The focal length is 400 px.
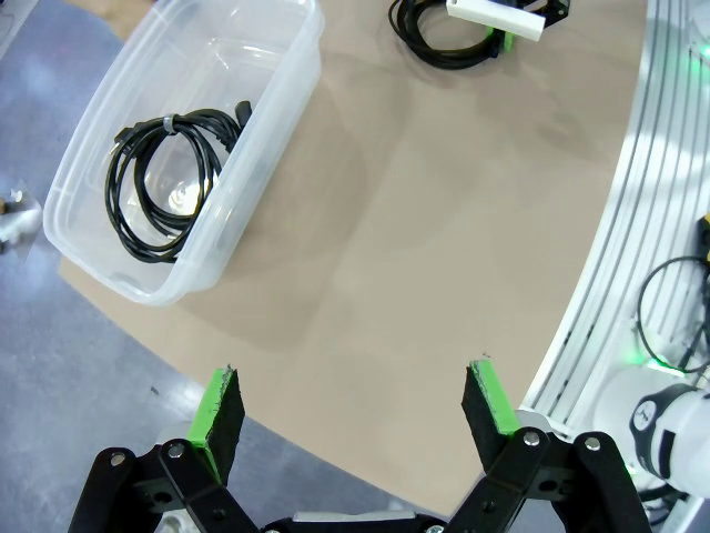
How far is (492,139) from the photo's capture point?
400 mm

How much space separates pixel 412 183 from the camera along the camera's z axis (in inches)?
15.99

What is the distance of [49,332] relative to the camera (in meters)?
1.512

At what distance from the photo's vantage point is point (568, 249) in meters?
0.380

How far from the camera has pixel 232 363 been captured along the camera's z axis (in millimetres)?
414

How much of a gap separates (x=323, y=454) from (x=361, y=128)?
351mm

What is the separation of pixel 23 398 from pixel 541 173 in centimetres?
235.4

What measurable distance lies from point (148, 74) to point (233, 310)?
29.5 cm

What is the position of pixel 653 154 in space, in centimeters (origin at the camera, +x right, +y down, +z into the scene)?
(49.1, -19.5, 51.0)

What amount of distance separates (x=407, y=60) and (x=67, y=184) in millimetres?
408

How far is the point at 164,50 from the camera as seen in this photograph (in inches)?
15.27

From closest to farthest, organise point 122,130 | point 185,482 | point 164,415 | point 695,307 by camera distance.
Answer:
1. point 185,482
2. point 122,130
3. point 695,307
4. point 164,415

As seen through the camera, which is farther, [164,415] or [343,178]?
[164,415]

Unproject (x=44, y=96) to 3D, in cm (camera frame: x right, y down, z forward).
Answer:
(-177.1, -101.4, 164.1)

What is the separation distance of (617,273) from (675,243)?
131mm

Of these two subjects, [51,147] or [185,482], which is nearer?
[185,482]

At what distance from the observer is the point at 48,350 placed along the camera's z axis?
1.505 metres

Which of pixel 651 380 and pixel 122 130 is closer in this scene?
pixel 122 130

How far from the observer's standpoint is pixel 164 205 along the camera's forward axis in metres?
0.433

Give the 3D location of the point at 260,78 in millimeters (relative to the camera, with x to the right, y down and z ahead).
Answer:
(-113, -233, 432)

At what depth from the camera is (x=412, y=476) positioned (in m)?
0.380

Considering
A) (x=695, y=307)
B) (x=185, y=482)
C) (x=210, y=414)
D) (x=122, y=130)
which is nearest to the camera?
(x=185, y=482)

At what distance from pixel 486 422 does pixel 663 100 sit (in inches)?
28.92
